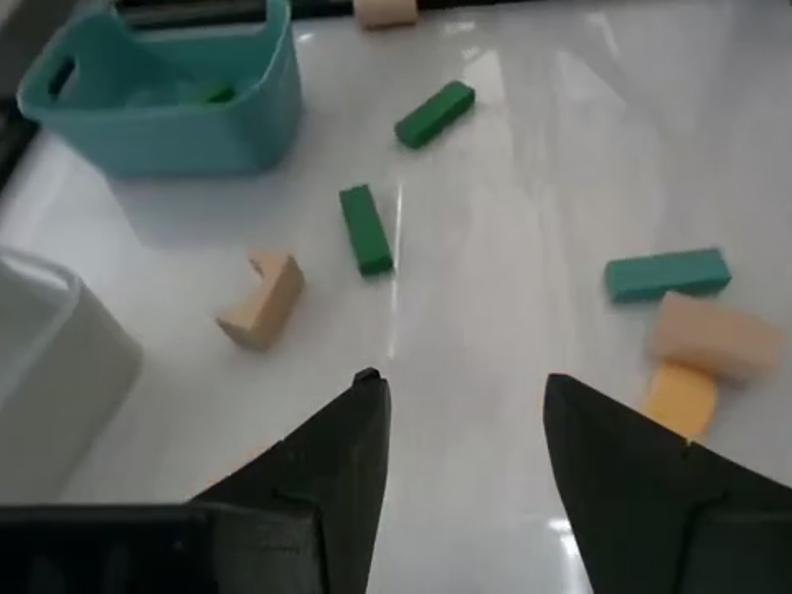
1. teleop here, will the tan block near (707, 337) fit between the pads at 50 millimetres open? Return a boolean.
True
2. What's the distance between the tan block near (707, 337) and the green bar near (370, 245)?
221 millimetres
